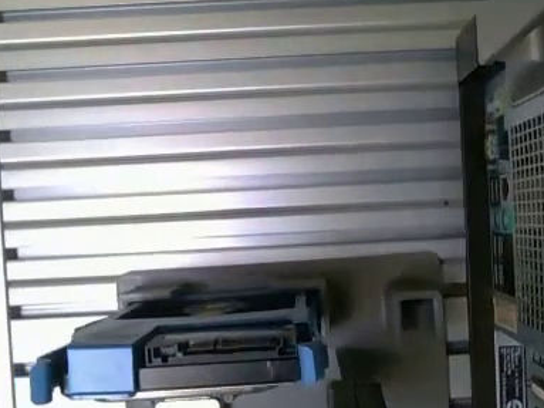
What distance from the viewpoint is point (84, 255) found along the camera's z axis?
38.7 centimetres

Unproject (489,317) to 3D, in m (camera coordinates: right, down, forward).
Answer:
(0.141, 0.073, 0.350)

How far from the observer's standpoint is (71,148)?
0.390 metres

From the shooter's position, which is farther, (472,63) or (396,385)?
(396,385)

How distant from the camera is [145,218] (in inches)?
15.15

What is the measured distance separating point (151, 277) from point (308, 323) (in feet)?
0.537

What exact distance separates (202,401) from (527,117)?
25.8cm

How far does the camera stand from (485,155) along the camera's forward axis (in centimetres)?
34.8

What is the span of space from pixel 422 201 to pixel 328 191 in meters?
0.063

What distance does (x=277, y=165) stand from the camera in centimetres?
37.8

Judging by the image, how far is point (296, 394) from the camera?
368 mm

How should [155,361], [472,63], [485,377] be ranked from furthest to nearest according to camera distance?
[485,377] → [472,63] → [155,361]

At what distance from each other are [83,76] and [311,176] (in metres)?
0.168

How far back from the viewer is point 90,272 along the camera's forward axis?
0.387 meters

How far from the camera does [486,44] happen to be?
0.304 meters

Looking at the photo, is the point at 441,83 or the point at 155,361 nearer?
the point at 155,361

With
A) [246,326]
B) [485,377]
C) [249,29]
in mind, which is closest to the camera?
[246,326]

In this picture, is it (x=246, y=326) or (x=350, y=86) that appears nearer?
(x=246, y=326)

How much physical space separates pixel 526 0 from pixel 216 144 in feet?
0.683

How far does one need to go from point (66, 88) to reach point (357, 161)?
7.94 inches

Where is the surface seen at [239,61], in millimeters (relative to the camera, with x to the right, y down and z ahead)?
(-21, -94, 383)

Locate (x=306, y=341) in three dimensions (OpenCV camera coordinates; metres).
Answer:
(0.014, 0.056, 0.223)

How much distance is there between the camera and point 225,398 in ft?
1.188
